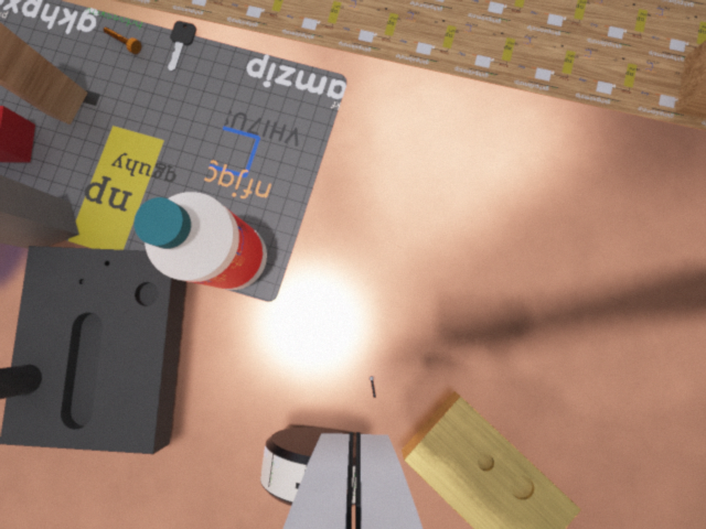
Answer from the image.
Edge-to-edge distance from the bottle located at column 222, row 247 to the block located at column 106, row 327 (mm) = 11 mm
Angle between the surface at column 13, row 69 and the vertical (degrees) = 0°
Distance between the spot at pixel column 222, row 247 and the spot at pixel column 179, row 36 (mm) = 270 mm
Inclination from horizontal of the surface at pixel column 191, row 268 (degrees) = 57°
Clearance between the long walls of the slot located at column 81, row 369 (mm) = 27 mm
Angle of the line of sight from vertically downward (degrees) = 8°
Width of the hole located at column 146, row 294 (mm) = 21 mm
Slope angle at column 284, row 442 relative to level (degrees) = 89°
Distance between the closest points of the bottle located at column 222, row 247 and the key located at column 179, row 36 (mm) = 169 mm
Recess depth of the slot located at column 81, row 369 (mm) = 12 mm
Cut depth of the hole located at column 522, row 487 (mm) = 4 mm
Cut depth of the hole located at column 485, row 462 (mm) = 5 mm
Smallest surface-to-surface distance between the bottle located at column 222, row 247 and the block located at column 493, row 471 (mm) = 199 mm
